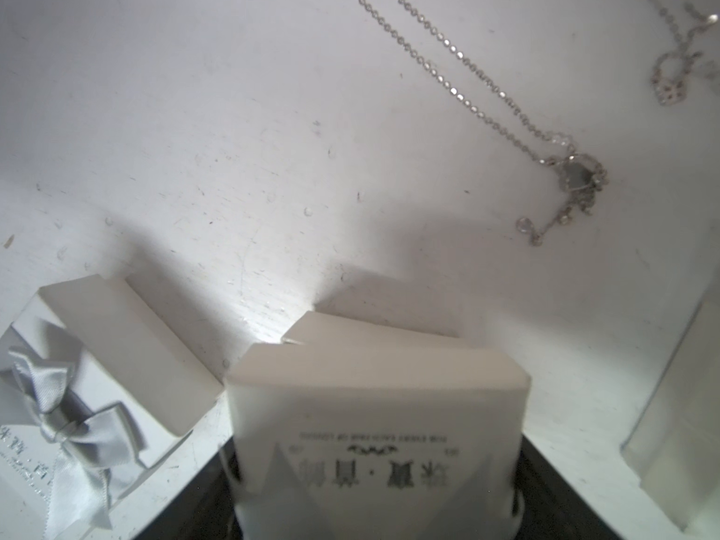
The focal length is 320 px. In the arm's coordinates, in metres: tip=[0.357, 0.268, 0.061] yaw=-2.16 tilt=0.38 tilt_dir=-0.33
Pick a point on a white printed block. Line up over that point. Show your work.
White printed block: at (378, 415)
Going straight down, the gripper lands at: (380, 436)
Error right in the image ≈ 0.002 m
Error up in the image ≈ 0.019 m
Image right, in the arm's axes = (cos(yaw), sin(yaw)) = (cos(-2.16), sin(-2.16)) = (-0.556, -0.831)
Image up, in the arm's axes = (-sin(yaw), cos(yaw)) = (0.831, -0.556)
Move = error right × image right + error up × image up = 0.002 × (-0.556, -0.831) + 0.019 × (0.831, -0.556) = (0.015, -0.012) m
New position = tip + move = (0.357, 0.268) + (0.015, -0.012) = (0.372, 0.256) m
Distance to move = √(0.015² + (-0.012)²) = 0.019 m
Already lined up (within 0.02 m)? 0.019 < 0.02, so yes
